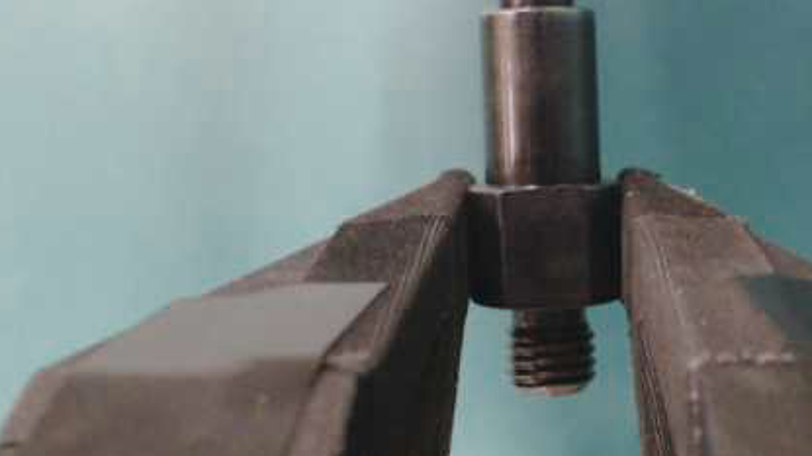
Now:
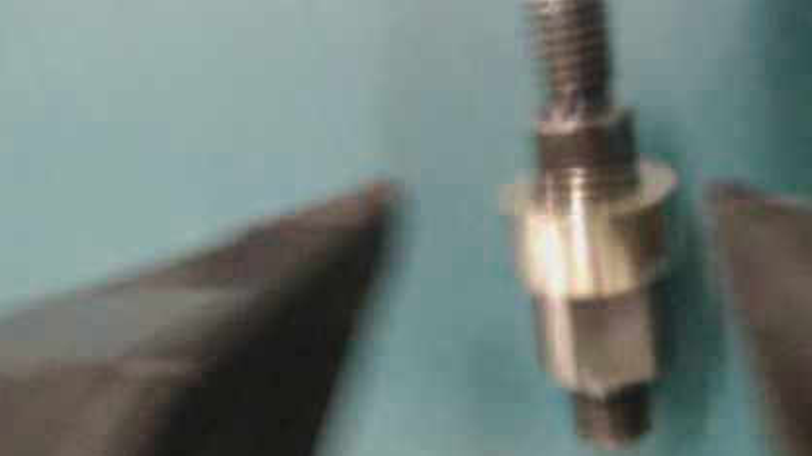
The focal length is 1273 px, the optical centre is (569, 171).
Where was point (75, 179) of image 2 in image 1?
out of view
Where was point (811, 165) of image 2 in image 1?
hidden
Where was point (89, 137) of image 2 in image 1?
out of view
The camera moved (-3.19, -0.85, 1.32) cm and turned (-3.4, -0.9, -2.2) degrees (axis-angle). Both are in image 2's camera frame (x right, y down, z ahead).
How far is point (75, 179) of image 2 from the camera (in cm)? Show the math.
In image 1: out of view, so can't triangulate
Estimated depth ≈ 19.8 cm
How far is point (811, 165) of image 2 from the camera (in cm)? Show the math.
In image 1: hidden, so can't triangulate
Estimated depth ≈ 18.4 cm
